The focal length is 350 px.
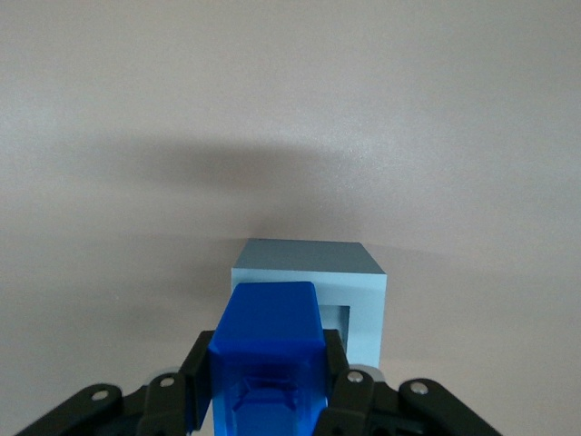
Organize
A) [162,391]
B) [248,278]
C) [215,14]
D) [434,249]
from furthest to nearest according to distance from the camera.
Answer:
[434,249]
[215,14]
[248,278]
[162,391]

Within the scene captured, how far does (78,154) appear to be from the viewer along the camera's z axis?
10.52 inches

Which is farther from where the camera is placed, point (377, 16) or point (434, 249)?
point (434, 249)

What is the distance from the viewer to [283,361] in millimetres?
127

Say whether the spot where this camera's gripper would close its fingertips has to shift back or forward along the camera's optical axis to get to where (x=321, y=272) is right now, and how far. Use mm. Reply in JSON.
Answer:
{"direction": "forward", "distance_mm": 47}

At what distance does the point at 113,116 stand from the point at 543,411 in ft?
1.426

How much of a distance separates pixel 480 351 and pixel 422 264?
3.69 inches

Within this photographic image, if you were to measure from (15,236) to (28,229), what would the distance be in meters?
0.012

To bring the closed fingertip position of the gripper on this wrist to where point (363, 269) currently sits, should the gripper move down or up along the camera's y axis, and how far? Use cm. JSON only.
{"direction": "up", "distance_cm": 2.3}

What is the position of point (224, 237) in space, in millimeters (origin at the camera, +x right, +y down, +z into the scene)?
(-55, 15, 278)

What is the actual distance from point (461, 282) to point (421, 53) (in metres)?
0.184

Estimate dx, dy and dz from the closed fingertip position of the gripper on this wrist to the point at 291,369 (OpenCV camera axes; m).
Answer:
(0.009, 0.002, -0.028)

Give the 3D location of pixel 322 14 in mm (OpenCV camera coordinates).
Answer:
(21, -150, 255)

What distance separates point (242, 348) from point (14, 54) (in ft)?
0.928

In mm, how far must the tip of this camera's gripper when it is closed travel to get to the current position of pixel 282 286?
39

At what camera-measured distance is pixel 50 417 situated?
0.301ft

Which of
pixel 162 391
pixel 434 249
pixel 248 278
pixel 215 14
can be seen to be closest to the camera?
pixel 162 391

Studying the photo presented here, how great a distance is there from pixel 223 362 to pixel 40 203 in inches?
9.28

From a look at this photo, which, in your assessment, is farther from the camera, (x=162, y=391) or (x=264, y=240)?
(x=264, y=240)

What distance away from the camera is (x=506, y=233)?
28.1cm

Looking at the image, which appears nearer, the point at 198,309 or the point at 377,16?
the point at 377,16

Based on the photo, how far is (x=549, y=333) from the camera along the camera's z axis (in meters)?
0.294

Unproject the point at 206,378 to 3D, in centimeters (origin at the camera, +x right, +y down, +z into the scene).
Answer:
(-3.2, 5.8, 12.7)

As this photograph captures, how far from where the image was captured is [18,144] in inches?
10.45

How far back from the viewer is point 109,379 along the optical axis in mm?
295

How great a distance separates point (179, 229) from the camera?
0.277m

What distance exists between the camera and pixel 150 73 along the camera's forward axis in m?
0.259
